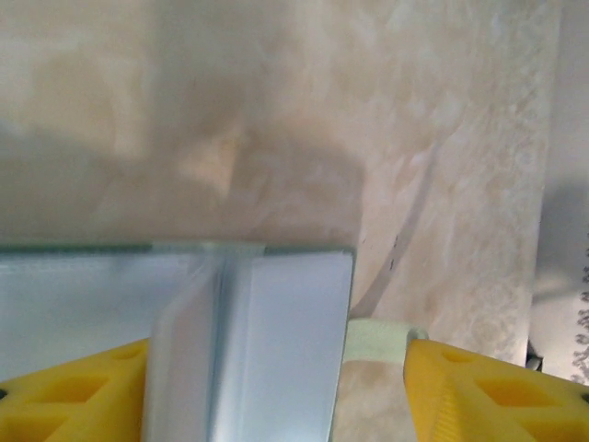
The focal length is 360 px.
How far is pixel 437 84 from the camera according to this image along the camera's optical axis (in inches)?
8.89

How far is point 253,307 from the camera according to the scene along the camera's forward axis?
0.420ft

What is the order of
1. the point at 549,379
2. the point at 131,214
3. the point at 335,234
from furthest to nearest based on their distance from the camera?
the point at 335,234
the point at 131,214
the point at 549,379

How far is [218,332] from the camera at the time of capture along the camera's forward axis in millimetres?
126

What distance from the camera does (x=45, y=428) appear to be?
5.9 centimetres

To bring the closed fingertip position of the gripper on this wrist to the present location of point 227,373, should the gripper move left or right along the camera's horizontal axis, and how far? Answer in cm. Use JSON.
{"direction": "left", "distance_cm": 2.2}

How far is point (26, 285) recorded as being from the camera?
0.092 meters

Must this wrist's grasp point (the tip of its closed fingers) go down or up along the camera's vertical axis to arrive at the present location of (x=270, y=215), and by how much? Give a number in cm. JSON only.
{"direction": "up", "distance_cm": 3.8}

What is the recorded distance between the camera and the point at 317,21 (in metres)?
0.152

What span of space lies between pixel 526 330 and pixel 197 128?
1.614 ft

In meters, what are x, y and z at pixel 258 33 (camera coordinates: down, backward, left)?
(-0.070, -0.132, 0.011)

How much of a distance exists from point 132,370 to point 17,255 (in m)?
0.047

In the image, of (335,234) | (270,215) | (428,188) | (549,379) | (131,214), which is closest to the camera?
(549,379)

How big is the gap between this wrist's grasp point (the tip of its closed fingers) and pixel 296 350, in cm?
5.4

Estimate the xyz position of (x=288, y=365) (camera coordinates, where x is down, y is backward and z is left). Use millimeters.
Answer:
(56, -143, 0)

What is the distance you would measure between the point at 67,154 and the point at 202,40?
57 mm

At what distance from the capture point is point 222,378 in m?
0.125

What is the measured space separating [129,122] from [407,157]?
0.157 m

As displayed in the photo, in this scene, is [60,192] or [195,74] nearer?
[60,192]

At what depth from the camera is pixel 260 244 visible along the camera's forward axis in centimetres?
14.5

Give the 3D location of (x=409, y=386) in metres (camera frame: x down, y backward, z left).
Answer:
(0.041, -0.092, -0.031)

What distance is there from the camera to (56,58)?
0.302 ft

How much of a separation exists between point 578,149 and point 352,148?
44.0 cm

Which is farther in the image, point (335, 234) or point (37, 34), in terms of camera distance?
point (335, 234)

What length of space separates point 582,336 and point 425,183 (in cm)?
42.8

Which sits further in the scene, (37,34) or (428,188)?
(428,188)

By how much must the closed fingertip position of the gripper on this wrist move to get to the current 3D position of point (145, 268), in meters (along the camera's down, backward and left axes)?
(-0.021, -0.016, 0.044)
